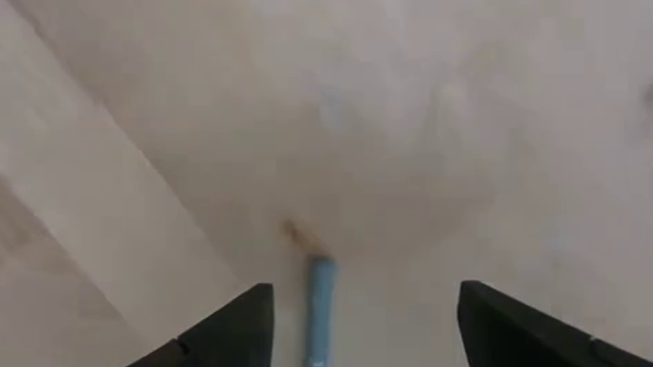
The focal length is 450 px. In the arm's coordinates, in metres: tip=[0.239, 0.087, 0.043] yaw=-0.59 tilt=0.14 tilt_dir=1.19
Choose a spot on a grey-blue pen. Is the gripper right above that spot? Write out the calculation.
Grey-blue pen: at (322, 267)
Going straight down, the gripper lands at: (355, 239)
Error right in the picture ≈ -0.011 m
Error up in the picture ≈ -0.010 m
Picture right, in the arm's axes = (cos(yaw), sin(yaw)) = (cos(-0.59), sin(-0.59)) = (0.831, -0.556)
Picture up, in the arm's axes = (-sin(yaw), cos(yaw)) = (0.556, 0.831)
Move = error right × picture right + error up × picture up = -0.011 × (0.831, -0.556) + (-0.010) × (0.556, 0.831) = (-0.015, -0.002) m
New position = tip + move = (0.239, 0.087) + (-0.015, -0.002) = (0.224, 0.085) m
Distance to move = √((-0.015)² + (-0.002)²) = 0.015 m
Lined up (within 0.02 m)? 0.015 < 0.02, so yes
